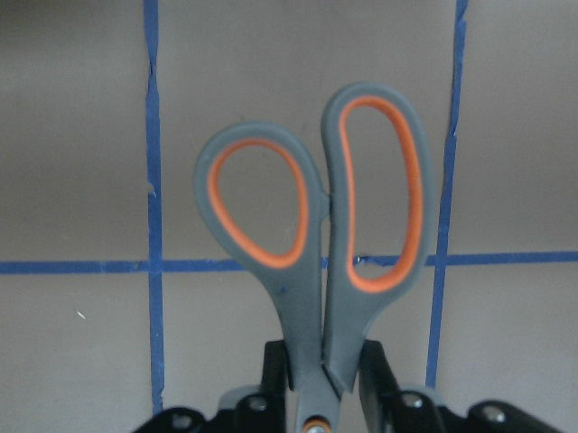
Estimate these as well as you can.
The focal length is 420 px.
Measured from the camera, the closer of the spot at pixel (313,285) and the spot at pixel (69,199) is the spot at pixel (313,285).
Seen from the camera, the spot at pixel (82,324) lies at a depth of 0.325 m.
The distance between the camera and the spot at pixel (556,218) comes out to 0.377 m.
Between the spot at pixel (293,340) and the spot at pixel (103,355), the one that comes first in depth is the spot at pixel (293,340).
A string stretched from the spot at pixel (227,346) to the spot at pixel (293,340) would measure 0.221 m.
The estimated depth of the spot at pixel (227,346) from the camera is 0.346 m.
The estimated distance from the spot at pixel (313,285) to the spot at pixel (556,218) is 0.332 m.
